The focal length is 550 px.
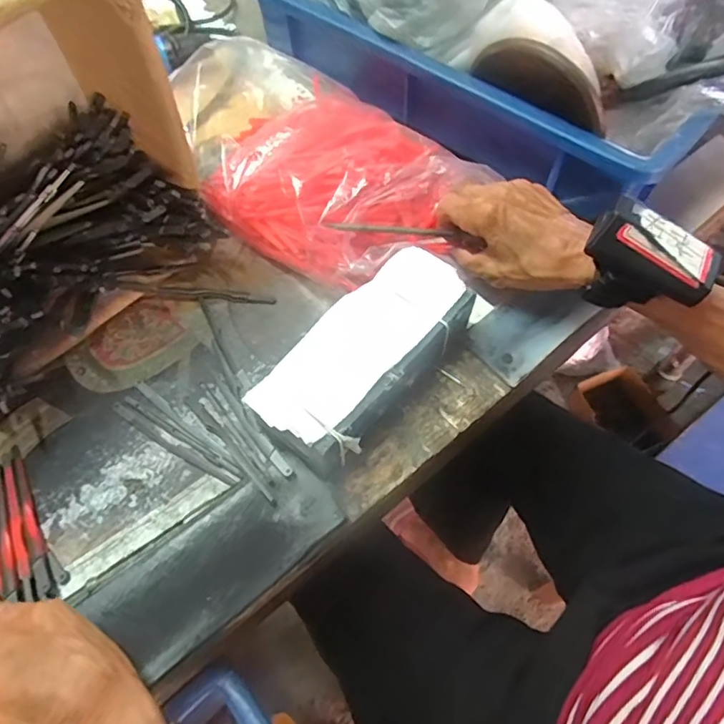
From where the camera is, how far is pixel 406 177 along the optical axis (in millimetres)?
398

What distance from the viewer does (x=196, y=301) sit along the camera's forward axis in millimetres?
412

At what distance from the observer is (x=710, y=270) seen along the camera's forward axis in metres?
0.302

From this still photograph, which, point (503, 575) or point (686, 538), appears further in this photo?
point (503, 575)

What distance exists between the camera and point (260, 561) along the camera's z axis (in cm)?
30.7

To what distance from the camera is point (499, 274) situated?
0.373 metres

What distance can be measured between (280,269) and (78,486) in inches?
8.03

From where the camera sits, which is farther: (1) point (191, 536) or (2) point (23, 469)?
(2) point (23, 469)

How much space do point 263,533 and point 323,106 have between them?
33.4 centimetres

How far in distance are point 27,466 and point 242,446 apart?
0.444ft

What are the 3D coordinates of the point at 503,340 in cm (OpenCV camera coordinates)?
(10.0, -1.5, 38.9)

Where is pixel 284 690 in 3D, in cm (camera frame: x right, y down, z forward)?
(-11.6, 49.2, 82.7)

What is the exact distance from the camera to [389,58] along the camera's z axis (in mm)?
452

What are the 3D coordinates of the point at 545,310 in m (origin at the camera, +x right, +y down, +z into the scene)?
(0.131, -0.037, 0.395)

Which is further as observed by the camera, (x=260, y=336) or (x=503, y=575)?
(x=503, y=575)

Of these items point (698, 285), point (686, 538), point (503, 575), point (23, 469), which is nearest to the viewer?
point (698, 285)

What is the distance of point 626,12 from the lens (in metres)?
0.401

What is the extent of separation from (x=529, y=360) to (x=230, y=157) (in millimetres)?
285

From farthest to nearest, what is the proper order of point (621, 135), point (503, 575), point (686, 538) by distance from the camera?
point (503, 575), point (621, 135), point (686, 538)

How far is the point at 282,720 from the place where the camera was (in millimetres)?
795

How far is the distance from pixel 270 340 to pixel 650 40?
35.7 cm

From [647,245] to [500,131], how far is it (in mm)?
183

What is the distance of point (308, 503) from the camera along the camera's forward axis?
323 mm
